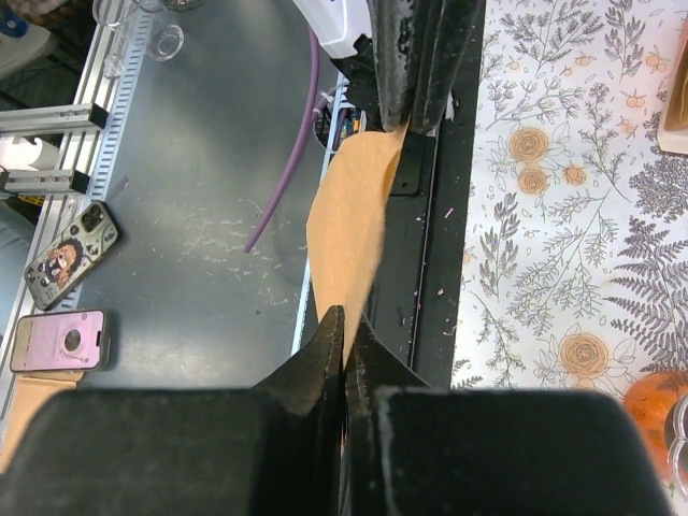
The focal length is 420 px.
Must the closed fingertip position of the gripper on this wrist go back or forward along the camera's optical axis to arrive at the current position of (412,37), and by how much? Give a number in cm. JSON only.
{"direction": "back", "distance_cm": 7.1}

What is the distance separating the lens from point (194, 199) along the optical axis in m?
0.553

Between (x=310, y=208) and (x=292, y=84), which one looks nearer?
(x=310, y=208)

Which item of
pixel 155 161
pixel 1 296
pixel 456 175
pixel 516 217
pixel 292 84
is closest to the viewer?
pixel 516 217

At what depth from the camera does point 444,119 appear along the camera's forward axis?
1.571 feet

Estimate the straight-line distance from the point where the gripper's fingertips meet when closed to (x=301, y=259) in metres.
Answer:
0.340

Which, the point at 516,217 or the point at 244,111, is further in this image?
the point at 244,111

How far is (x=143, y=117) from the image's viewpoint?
619 mm

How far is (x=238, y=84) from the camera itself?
22.65 inches

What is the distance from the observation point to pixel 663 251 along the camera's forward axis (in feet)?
1.234

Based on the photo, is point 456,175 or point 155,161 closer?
point 456,175

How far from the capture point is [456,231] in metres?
0.446

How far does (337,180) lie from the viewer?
14.6cm

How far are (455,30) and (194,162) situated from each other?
1.800 feet

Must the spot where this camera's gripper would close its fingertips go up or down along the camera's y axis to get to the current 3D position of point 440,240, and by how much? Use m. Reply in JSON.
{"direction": "up", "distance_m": 0.043}

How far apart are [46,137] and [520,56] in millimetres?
721

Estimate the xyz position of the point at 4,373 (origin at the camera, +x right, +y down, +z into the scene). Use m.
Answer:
(-0.485, 0.157, 0.588)

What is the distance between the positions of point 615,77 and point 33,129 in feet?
2.683

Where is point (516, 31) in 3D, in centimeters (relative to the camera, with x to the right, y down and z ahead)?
(18.9, -25.9, 46.7)

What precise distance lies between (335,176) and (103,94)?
682 millimetres

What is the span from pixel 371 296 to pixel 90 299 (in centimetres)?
39.5

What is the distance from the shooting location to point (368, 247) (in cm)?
12.3

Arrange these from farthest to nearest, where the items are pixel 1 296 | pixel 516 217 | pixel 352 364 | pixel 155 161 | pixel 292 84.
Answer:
pixel 1 296, pixel 155 161, pixel 292 84, pixel 516 217, pixel 352 364

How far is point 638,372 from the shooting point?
0.362 m

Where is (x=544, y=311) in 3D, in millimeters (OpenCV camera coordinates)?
(185, 46, 396)

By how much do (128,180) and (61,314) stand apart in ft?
0.672

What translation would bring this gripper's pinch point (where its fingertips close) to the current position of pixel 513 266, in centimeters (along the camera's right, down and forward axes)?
(16.4, -1.6, 26.4)
